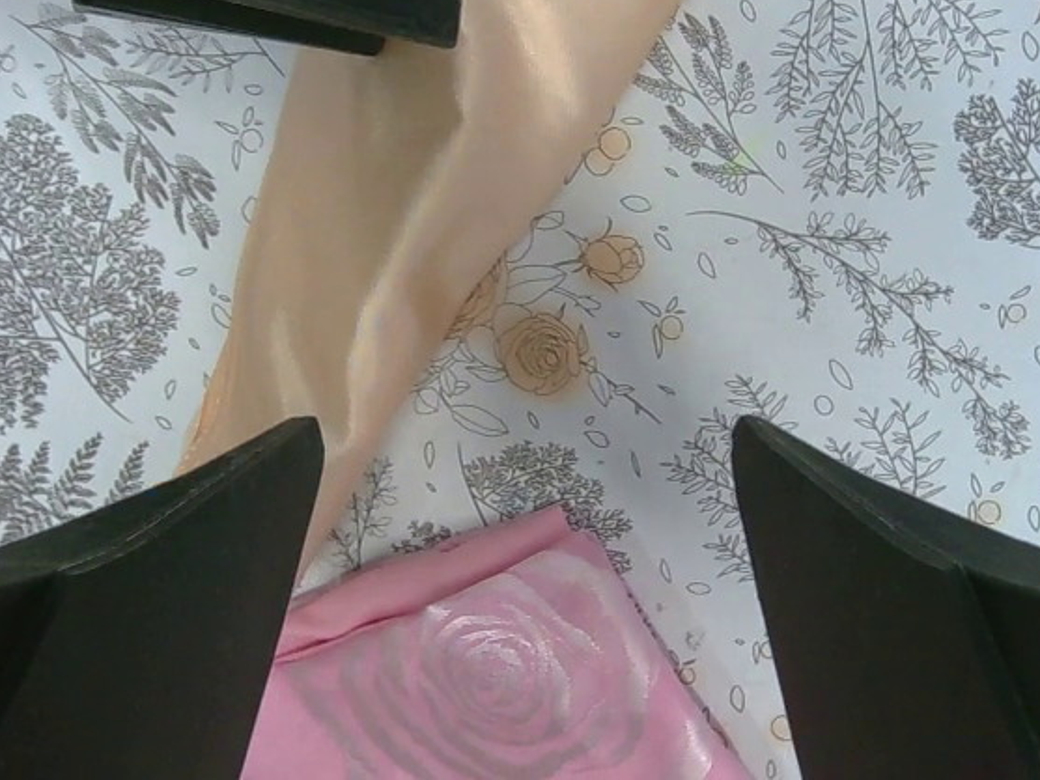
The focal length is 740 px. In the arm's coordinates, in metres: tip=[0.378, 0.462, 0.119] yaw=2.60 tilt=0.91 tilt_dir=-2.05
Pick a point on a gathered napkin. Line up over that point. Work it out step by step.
Gathered napkin: pixel (415, 163)
Where the gripper would land: (553, 409)
Offset right in the image ≈ -0.038 m
Offset up in the image ≈ 0.074 m
Image right, in the arm's axes = (cos(yaw), sin(yaw)) = (cos(2.60), sin(2.60)) = (-0.857, 0.516)
Image up, in the arm's axes = (-sin(yaw), cos(yaw)) = (-0.516, -0.857)
Move = offset right * image right + offset up * image up = -0.038 * (-0.857, 0.516) + 0.074 * (-0.516, -0.857) = (-0.006, -0.083) m
Goal = tip + move = (0.378, 0.462) + (-0.006, -0.083) = (0.372, 0.379) m
Distance to move = sqrt((-0.006)^2 + (-0.083)^2) = 0.083 m
Lined up before moving (within 0.02 m)? 0.083 >= 0.02, so no
